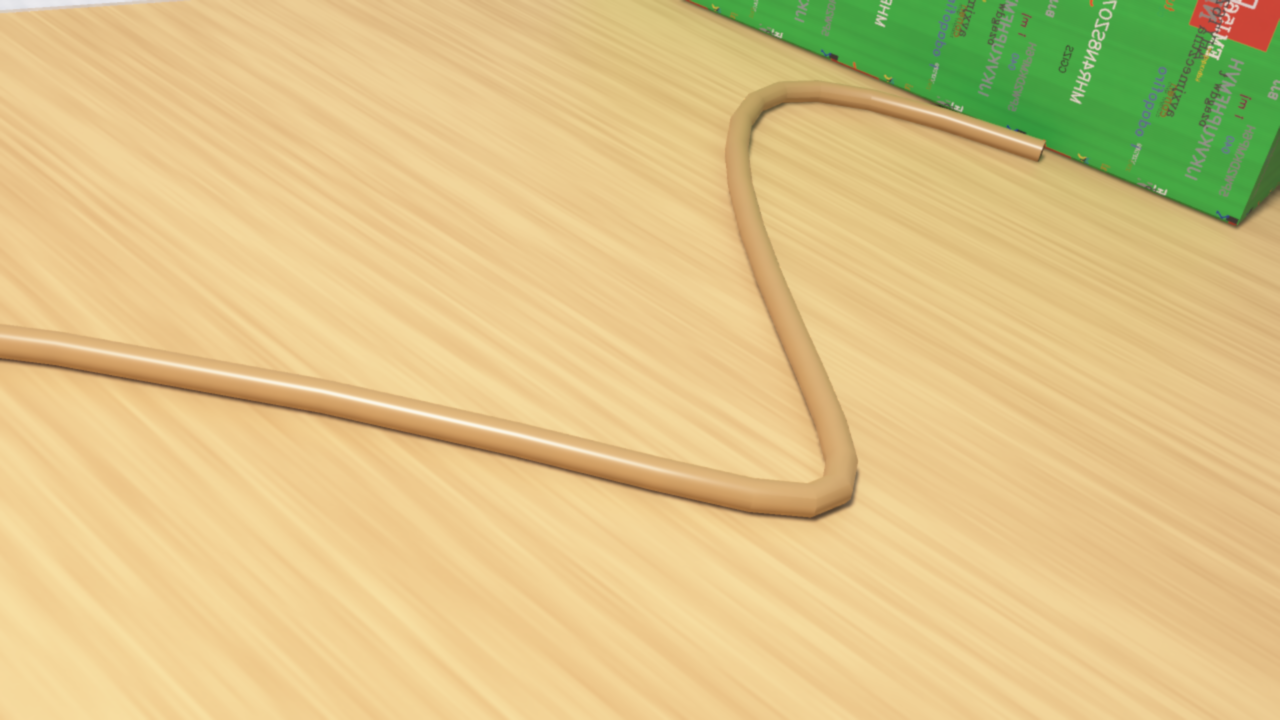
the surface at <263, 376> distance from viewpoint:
24 cm
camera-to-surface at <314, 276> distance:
28 cm
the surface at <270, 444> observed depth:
24 cm
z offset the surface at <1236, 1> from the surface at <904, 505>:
10 cm
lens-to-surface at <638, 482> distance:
24 cm
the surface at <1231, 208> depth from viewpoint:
37 cm
